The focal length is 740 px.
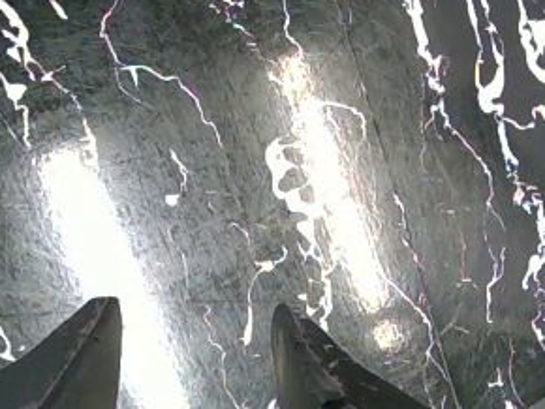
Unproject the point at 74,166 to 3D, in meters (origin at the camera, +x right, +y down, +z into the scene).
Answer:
(-0.085, -0.017, 0.309)

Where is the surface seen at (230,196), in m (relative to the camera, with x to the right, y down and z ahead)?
(-0.020, -0.004, 0.343)

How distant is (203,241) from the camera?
1.109 feet

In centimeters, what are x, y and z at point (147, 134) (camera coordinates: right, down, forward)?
(-5.6, -3.1, 32.3)

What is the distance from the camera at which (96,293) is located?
31.7cm

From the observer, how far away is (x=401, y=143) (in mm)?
384

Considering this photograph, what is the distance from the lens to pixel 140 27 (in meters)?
0.319

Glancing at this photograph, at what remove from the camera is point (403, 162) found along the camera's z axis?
38.5cm

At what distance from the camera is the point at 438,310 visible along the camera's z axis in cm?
40.0

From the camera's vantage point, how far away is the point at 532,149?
424 millimetres

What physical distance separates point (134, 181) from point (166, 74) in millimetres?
50

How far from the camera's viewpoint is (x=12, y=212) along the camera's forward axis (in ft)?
0.980

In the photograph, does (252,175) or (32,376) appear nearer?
(32,376)

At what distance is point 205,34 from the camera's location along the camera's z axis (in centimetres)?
33.3

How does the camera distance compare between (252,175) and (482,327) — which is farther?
(482,327)

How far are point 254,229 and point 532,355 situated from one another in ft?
0.635

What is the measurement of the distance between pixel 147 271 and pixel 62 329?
207 millimetres

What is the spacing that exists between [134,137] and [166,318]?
83 millimetres

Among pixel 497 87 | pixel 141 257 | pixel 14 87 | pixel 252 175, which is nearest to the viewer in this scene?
pixel 14 87

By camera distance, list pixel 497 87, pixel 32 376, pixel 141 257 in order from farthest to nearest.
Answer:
pixel 497 87 → pixel 141 257 → pixel 32 376

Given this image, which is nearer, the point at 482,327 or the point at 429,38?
the point at 429,38

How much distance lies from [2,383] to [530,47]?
0.387 metres

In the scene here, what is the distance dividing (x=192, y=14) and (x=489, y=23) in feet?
0.556
